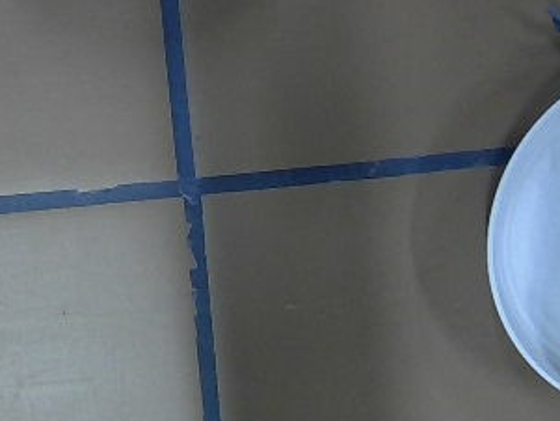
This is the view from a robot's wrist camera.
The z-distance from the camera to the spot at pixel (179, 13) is 18.8 inches.
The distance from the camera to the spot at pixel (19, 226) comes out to 18.7 inches.
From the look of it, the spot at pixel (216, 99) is 19.0 inches from the camera.
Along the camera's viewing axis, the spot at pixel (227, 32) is 18.9 inches out.
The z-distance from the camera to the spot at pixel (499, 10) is 19.6 inches.
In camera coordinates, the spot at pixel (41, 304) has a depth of 18.9 inches.
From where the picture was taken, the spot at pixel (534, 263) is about 20.1 inches away.
